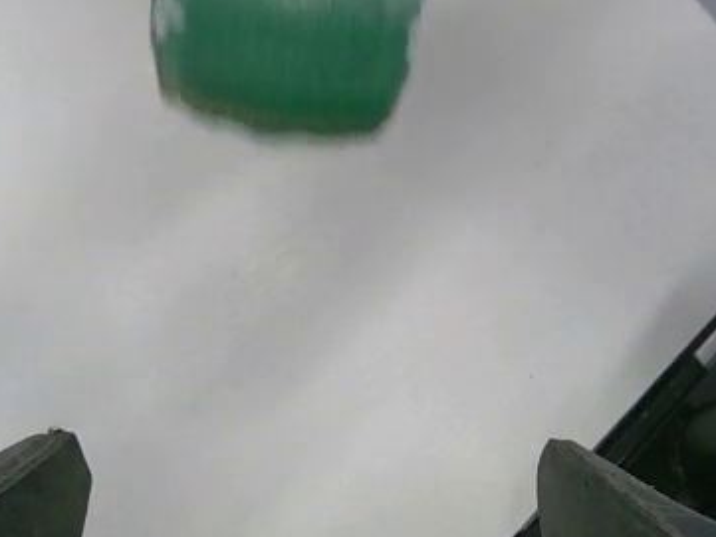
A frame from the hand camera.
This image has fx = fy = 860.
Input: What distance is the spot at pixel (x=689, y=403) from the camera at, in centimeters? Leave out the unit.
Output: 46.7
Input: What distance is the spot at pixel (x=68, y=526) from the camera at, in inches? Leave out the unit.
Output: 5.4
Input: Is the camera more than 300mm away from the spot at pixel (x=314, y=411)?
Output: Yes
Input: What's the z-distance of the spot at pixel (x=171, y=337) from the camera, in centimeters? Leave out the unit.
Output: 39.1
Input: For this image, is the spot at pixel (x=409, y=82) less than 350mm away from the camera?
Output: No
